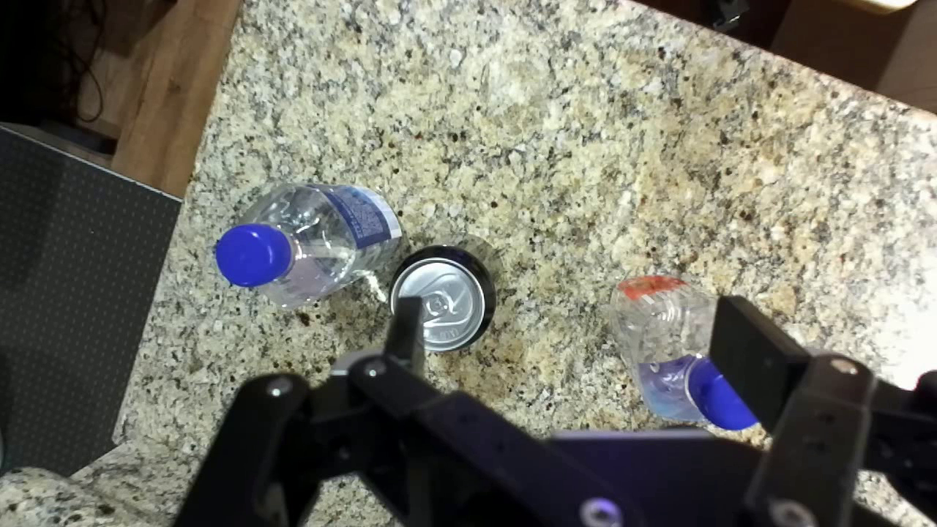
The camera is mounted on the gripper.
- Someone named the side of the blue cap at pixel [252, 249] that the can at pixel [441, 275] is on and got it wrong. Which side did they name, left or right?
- left
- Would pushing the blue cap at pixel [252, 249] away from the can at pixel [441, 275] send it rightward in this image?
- no
